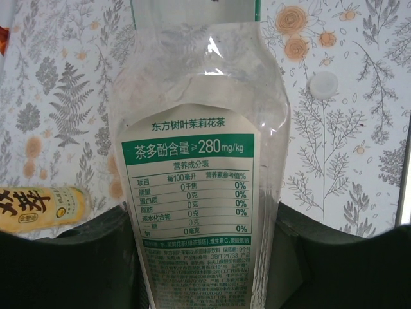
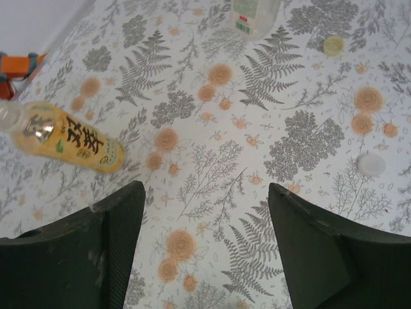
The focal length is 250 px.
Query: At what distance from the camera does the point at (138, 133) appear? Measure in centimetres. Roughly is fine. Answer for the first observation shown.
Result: ~7 cm
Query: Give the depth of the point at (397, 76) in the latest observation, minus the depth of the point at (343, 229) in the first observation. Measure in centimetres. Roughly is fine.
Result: 9 cm
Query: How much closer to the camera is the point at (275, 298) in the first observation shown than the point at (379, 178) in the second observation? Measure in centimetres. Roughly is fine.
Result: 27 cm
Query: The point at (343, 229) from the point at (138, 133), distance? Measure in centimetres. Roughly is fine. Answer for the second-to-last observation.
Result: ~30 cm
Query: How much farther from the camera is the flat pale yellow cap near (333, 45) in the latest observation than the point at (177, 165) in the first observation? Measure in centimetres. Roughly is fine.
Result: 33 cm
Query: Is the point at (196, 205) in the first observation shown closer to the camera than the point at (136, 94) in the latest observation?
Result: yes
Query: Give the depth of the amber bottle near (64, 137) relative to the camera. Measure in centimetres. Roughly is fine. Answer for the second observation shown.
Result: ~29 cm
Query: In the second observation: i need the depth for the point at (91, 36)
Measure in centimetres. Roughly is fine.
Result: ~51 cm
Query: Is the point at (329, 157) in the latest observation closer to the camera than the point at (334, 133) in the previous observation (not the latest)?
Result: no
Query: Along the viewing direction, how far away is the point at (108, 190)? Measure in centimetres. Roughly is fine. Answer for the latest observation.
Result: ~43 cm
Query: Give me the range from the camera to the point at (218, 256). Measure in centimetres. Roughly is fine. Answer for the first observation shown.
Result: ~9 cm
